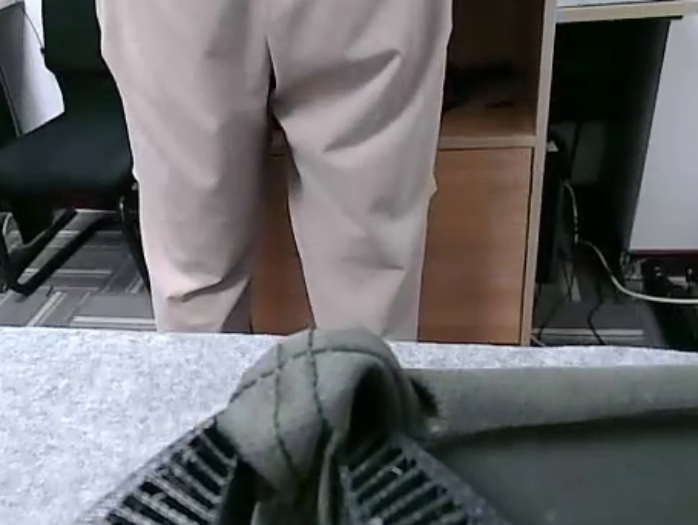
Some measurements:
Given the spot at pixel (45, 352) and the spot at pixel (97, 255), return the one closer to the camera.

spot at pixel (45, 352)

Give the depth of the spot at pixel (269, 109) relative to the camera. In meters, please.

0.70

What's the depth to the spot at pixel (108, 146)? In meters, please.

1.50

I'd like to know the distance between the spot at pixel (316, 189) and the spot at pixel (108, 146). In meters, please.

0.95

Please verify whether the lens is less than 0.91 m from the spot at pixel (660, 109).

no

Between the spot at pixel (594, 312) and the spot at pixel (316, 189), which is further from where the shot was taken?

spot at pixel (594, 312)

